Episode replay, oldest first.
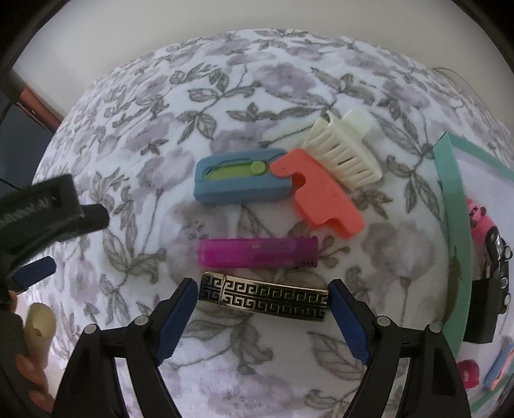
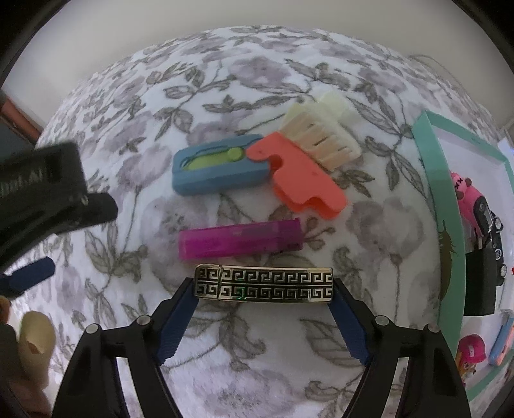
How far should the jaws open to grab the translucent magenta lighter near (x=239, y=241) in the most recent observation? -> 2.0cm.
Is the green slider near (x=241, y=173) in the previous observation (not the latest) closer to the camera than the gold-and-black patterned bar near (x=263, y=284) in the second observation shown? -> No.
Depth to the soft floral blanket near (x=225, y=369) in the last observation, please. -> 10.8cm.
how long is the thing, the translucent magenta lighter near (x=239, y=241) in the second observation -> 8.1cm.
